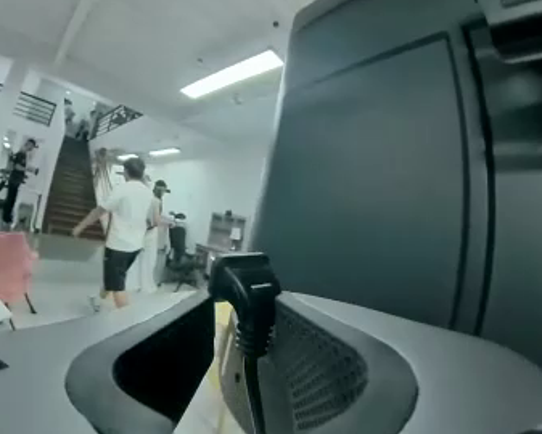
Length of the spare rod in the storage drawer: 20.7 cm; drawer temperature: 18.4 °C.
Query: Using depth, how far is the surface at x=188, y=98 from the point at x=383, y=179, in feet?
Result: Roughly 11.4 feet
Query: Identify whichever of the point at x=383, y=179 and the surface at x=188, y=98 lies farther from the camera.
Result: The surface at x=188, y=98
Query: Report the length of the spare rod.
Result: The spare rod is 20.7 cm long.
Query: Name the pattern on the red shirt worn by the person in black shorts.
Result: The shirt is white, not red.
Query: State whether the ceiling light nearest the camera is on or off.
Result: It is on.
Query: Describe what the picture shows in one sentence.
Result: A large dark panel and a grey gripper with a black cable plugged into it fill the foreground, while several people stand or walk in a bright white room with a staircase behind.
